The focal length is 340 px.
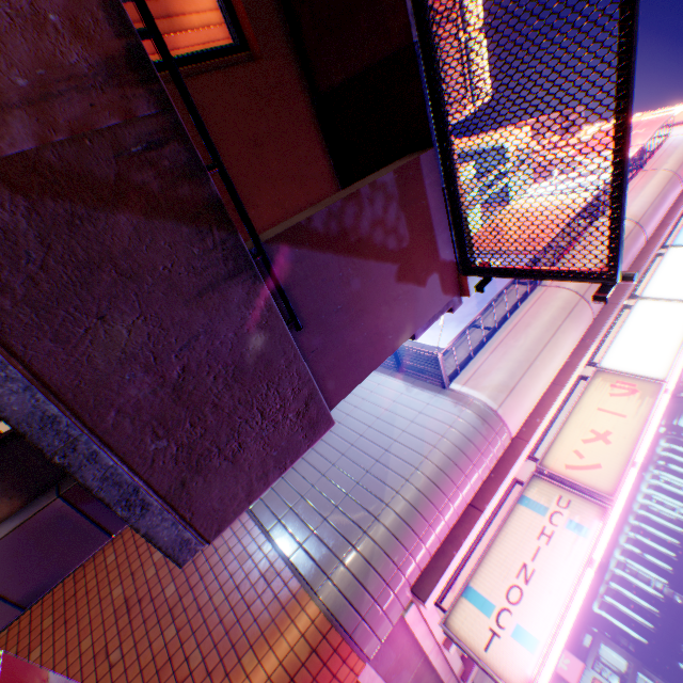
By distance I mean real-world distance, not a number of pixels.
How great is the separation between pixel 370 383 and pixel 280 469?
6.36 meters

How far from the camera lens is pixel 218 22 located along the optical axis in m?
2.97

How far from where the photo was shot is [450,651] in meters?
6.27

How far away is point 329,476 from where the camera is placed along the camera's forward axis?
661 centimetres

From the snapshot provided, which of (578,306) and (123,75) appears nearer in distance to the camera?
(123,75)

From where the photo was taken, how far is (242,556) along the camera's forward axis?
5.86m

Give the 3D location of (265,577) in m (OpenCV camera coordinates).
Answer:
(-1.21, 3.76, 5.43)

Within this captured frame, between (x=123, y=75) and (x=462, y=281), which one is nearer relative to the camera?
(x=123, y=75)

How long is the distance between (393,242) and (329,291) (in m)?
0.71

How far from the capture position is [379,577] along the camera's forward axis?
203 inches

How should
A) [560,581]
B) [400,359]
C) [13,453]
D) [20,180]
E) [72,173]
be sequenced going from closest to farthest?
1. [20,180]
2. [72,173]
3. [13,453]
4. [560,581]
5. [400,359]

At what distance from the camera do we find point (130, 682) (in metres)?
4.87

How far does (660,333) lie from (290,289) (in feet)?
35.7

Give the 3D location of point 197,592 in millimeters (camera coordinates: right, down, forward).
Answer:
(-2358, 4128, 5609)

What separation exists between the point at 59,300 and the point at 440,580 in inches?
245

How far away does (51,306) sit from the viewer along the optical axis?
1.34 meters

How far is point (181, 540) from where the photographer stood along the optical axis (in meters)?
1.90

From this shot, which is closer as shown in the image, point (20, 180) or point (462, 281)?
point (20, 180)

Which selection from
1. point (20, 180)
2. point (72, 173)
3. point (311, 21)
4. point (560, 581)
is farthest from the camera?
point (560, 581)

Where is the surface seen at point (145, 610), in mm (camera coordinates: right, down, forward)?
(-3248, 4469, 5664)

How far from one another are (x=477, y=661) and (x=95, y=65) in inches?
296

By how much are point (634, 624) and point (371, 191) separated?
203 ft

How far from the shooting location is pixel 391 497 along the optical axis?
5.82 m
